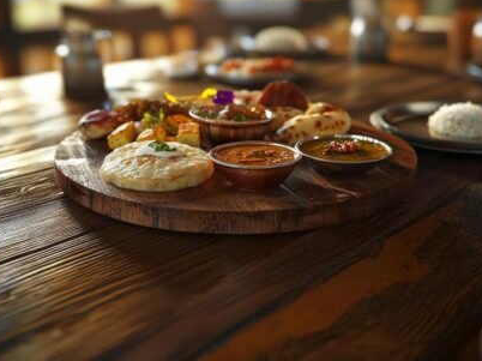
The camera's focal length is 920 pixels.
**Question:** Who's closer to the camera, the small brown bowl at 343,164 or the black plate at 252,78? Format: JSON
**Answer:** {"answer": "small brown bowl"}

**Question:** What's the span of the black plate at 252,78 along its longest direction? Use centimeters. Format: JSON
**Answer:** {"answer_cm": 20.5}

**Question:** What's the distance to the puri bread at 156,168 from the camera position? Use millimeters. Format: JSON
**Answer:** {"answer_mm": 1158}

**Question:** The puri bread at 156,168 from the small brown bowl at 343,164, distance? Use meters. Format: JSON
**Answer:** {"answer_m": 0.241}

